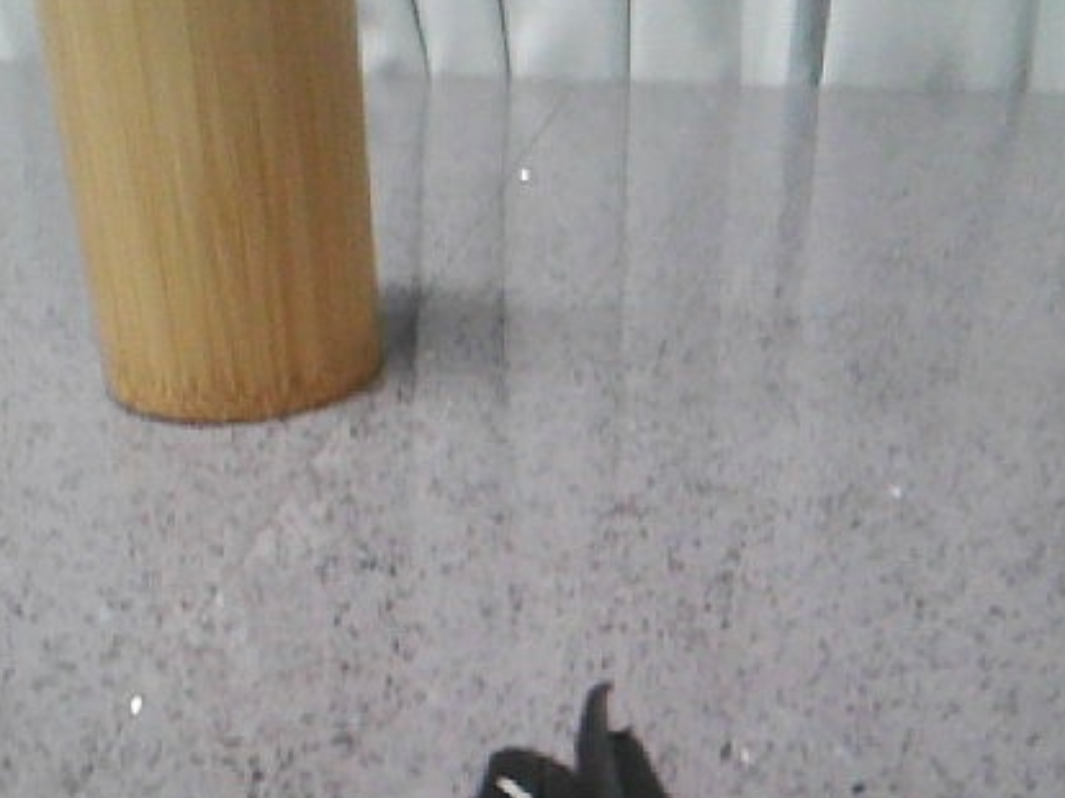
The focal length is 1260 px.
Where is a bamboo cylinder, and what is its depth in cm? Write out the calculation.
Pixel: (201, 34)
Edges: (67, 169), (365, 145)
Size in the image = sqrt((365 - 67)**2 + (169 - 145)**2) = 299 px
True size ~ 7.6 cm
Depth = focal length * true size / size in the image = 1260 * 7.6 / 299 = 32.0 cm
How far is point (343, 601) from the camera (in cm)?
27.3
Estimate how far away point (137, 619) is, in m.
0.27
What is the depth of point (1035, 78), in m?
0.70
